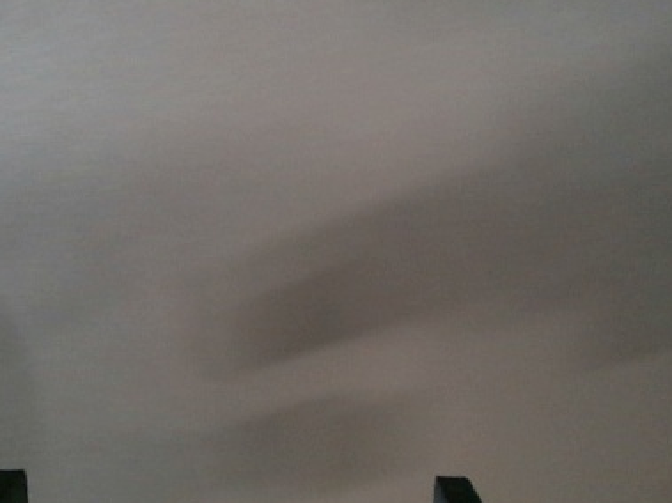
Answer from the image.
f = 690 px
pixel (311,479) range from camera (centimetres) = 22.5
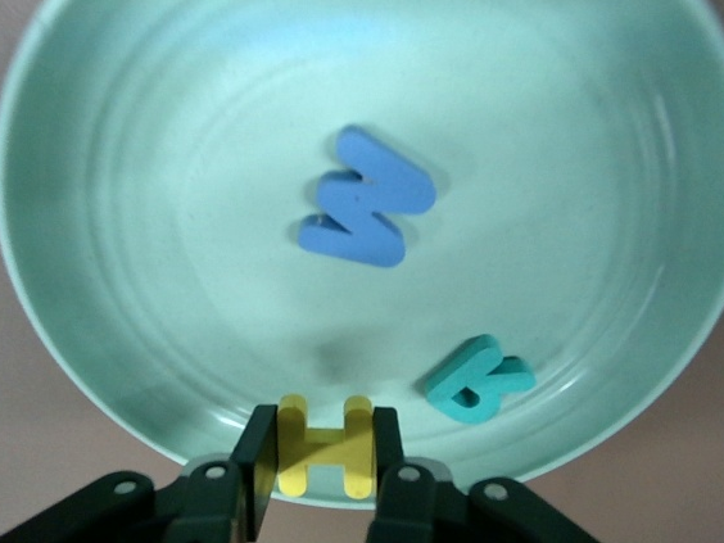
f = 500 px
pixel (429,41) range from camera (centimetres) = 12.5
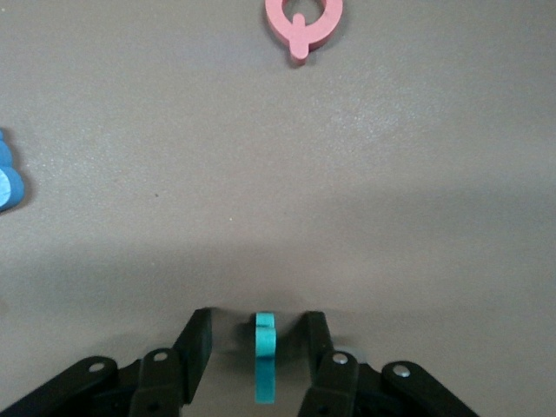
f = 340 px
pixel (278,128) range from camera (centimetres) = 14.9
